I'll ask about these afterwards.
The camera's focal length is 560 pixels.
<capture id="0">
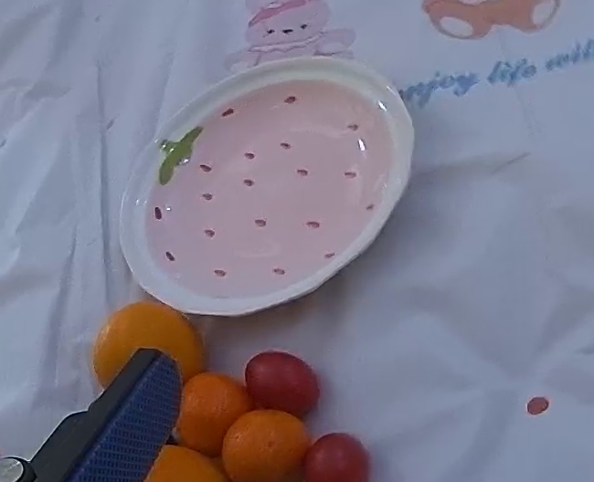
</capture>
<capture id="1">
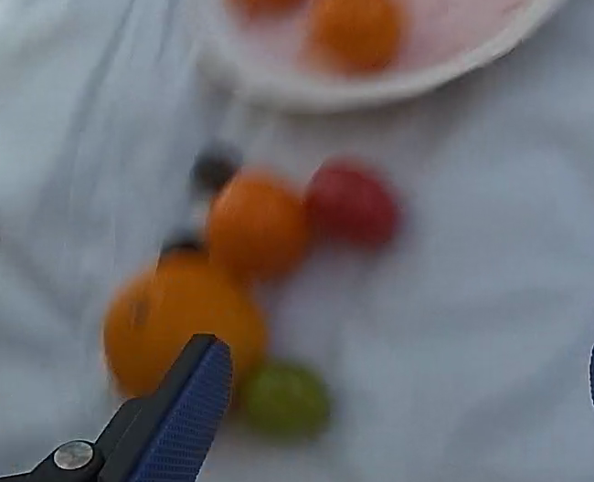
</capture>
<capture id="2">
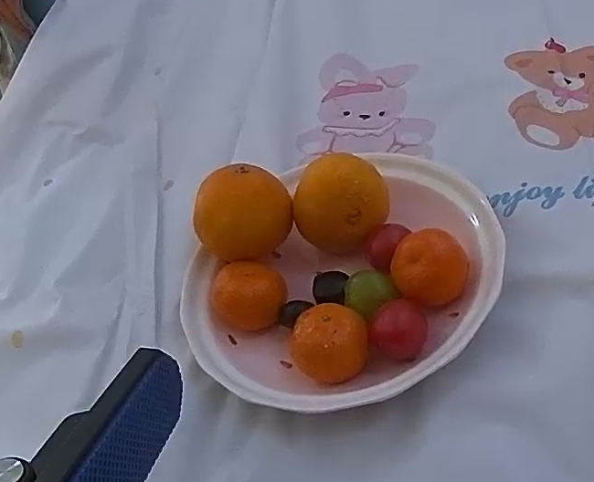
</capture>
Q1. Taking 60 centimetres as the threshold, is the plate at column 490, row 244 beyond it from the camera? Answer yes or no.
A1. no

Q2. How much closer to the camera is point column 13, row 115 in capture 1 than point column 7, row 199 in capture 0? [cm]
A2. 12.9 centimetres

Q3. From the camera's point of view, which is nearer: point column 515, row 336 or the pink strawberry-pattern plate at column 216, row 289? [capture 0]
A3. point column 515, row 336

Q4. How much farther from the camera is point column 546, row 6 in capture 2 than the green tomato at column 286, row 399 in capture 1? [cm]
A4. 28.1 centimetres

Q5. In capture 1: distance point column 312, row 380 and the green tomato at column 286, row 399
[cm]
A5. 1.2 centimetres

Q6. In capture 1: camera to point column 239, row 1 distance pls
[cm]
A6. 27.0 centimetres

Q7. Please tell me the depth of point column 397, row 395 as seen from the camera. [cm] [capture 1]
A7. 19.3 centimetres

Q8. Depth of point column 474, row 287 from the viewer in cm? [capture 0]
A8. 26.9 centimetres

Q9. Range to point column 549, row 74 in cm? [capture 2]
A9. 40.6 centimetres

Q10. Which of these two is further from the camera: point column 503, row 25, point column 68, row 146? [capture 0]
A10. point column 68, row 146

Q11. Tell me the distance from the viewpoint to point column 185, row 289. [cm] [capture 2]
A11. 35.2 centimetres

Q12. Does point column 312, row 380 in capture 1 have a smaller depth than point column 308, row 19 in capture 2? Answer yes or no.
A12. yes

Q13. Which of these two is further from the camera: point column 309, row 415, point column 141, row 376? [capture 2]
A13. point column 309, row 415

